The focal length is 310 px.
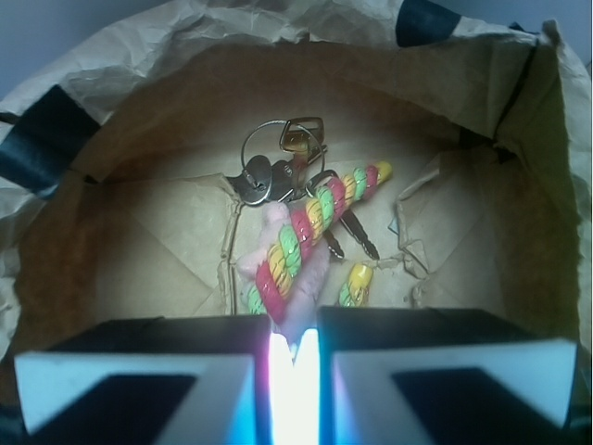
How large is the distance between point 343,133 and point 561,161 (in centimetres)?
12.3

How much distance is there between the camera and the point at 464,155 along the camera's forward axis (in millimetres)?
182

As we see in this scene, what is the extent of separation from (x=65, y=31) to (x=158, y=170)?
0.17m

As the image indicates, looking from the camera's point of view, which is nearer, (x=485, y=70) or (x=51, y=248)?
(x=485, y=70)

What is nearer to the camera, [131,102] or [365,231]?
[131,102]

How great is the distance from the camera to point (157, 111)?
16.3 centimetres

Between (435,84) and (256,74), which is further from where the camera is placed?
(256,74)

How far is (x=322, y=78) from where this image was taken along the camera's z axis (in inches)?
6.59

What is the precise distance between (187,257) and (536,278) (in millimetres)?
199

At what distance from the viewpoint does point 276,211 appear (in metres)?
0.18

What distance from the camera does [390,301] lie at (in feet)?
0.58

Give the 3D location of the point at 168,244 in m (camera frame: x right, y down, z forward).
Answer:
(-0.071, 0.011, 0.191)

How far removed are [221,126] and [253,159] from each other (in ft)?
0.09

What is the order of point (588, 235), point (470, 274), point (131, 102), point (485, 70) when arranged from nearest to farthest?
1. point (588, 235)
2. point (485, 70)
3. point (131, 102)
4. point (470, 274)

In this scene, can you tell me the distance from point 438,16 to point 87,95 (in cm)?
13.5

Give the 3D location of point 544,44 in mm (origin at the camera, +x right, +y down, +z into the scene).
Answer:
(81, -56, 83)

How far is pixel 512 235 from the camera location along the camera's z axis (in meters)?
0.17

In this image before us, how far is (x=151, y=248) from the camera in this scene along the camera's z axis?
191 millimetres

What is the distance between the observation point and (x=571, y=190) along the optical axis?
3.25 inches

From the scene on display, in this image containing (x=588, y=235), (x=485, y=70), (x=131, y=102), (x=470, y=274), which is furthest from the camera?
(x=470, y=274)

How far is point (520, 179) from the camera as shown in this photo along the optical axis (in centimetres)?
15.8

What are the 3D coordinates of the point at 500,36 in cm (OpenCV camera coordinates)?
(7.3, -6.3, 9.3)
